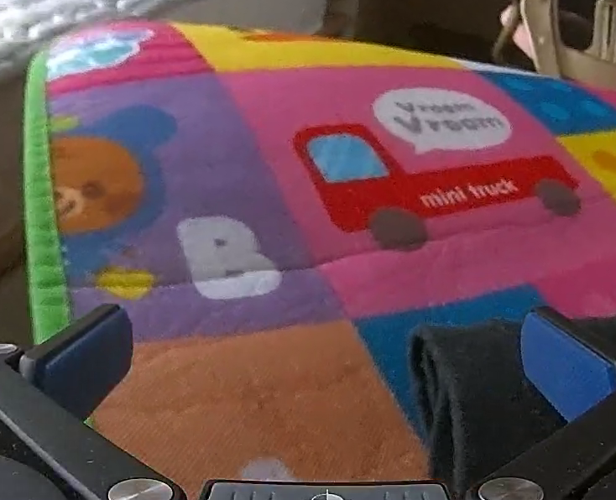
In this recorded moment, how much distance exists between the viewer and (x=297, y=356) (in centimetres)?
21.2

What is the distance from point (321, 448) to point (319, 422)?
0.010 meters

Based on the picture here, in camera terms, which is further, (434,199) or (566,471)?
(434,199)

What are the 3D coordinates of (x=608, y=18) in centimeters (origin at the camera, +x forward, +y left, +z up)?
(91.7, -50.1, 37.2)

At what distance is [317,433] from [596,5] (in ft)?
3.276

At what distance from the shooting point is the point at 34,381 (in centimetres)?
10.2

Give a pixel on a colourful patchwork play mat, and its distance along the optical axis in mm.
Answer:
(323, 177), 290 mm

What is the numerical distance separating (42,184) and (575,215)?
0.847 feet

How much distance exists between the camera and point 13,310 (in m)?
0.502

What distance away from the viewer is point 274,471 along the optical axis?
0.566 ft

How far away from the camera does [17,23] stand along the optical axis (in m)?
0.524

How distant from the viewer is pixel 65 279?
0.219 meters

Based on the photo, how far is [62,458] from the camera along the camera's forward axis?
0.072m

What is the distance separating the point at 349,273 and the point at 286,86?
13.7cm

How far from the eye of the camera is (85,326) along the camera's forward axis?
0.125 metres

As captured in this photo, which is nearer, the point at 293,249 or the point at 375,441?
the point at 375,441

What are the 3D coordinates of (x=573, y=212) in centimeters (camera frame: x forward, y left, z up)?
(30.8, -13.7, 1.7)

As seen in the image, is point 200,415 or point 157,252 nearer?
point 200,415
